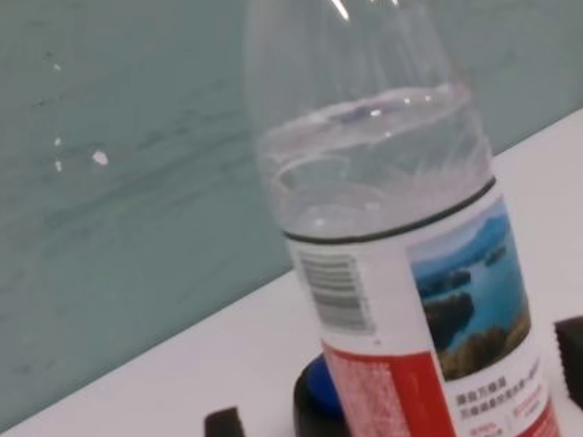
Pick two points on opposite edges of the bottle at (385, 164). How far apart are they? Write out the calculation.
Actual size ≈ 6.2 cm
Opposite edges: (268, 195), (486, 138)
Apparent size = √((486 − 268)² + (195 − 138)²) = 225 px
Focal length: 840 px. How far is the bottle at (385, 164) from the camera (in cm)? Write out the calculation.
Depth = focal length × actual size ÷ apparent size = 840 × 6.2 ÷ 225 = 23.1 cm
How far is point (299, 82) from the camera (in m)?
0.23
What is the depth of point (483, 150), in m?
0.23
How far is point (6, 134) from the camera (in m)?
0.48
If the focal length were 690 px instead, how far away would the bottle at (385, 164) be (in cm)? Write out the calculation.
Depth = focal length × actual size ÷ apparent size = 690 × 6.2 ÷ 225 = 19.0 cm
